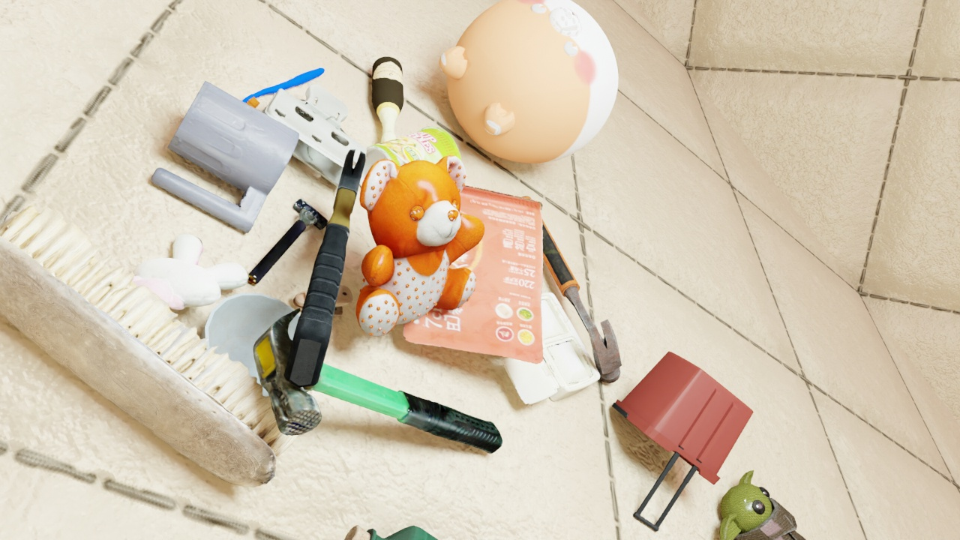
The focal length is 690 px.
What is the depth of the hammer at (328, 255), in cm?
61.8
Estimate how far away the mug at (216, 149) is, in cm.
69.9
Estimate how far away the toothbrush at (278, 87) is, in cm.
87.2
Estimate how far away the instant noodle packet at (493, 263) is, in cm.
81.7
